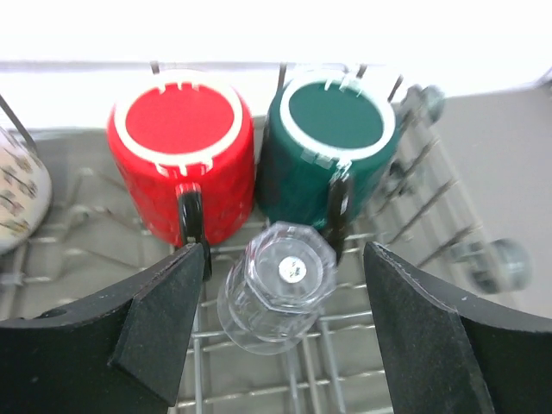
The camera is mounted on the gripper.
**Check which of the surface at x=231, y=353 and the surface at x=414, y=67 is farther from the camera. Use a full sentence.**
Checking the surface at x=231, y=353 against the surface at x=414, y=67, the farther from the camera turns out to be the surface at x=414, y=67.

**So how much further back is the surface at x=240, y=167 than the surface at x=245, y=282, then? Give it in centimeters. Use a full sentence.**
The surface at x=240, y=167 is more remote from the camera than the surface at x=245, y=282 by 2.6 cm.

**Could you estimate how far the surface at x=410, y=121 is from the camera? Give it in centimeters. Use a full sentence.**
Seen from the camera, the surface at x=410, y=121 lies at a depth of 22.5 cm.

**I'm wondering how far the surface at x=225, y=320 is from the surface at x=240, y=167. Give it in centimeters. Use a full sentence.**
Between the surface at x=240, y=167 and the surface at x=225, y=320, the distance is 9.8 cm.

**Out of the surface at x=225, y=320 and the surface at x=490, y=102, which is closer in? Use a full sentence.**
Of the surface at x=225, y=320 and the surface at x=490, y=102, the one in front from the camera's view is the surface at x=225, y=320.

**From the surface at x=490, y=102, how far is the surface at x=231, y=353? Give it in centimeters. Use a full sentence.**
The surface at x=490, y=102 and the surface at x=231, y=353 are 38.7 cm apart.

